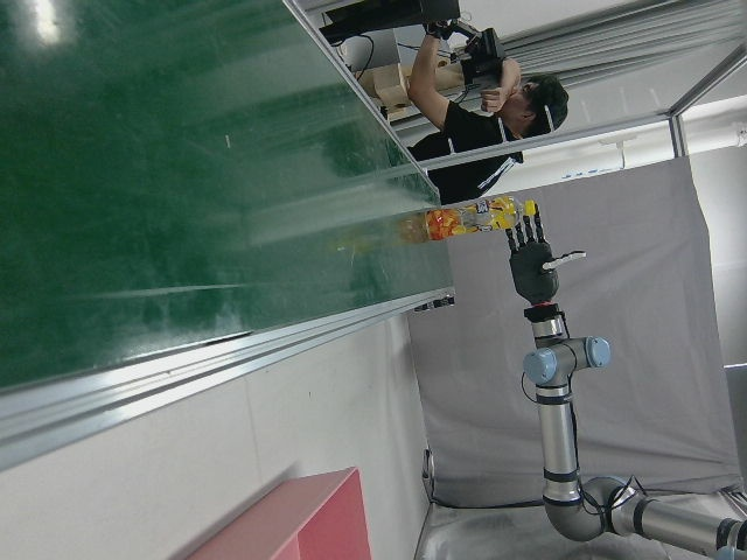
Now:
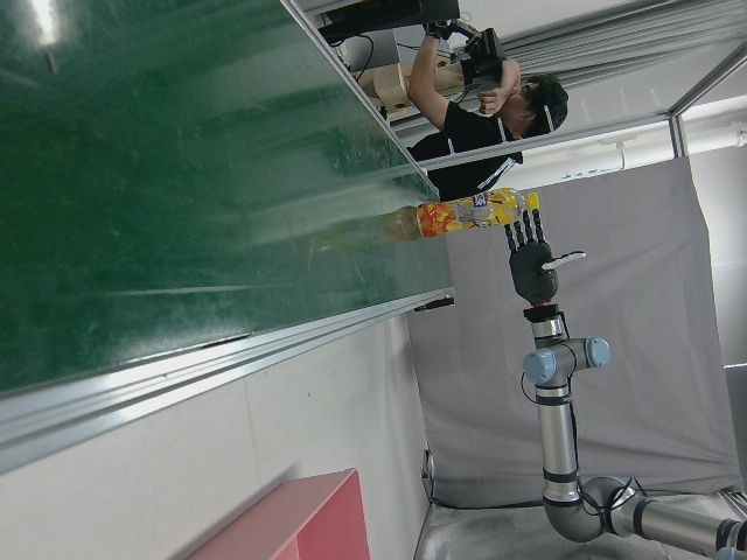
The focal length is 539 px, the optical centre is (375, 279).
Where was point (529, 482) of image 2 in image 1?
[529, 481]
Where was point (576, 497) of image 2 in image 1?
[576, 497]
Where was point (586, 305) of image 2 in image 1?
[586, 304]
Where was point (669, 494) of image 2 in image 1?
[669, 493]
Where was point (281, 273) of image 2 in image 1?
[282, 272]
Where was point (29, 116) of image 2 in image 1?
[32, 115]
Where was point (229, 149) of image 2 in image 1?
[230, 149]
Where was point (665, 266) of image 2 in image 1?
[666, 266]
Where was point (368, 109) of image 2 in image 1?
[369, 108]
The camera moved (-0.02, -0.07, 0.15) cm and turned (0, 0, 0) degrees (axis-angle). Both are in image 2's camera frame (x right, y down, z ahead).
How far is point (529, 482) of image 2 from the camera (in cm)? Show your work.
Match in image 1: (529, 481)
Lens distortion: small
With the camera's turn undone = (529, 481) rotated by (0, 0, 0) degrees = (529, 481)
Disparity in y = 481 − 482 = -1 px, too small to triangulate
Estimated depth ≈ 171.5 cm
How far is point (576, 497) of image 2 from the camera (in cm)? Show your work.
Match in image 1: (576, 497)
Lens distortion: small
With the camera's turn undone = (576, 497) rotated by (0, 0, 0) degrees = (576, 497)
Disparity in x = 576 − 576 = 0 px, too small to triangulate
Estimated depth ≈ 125.0 cm
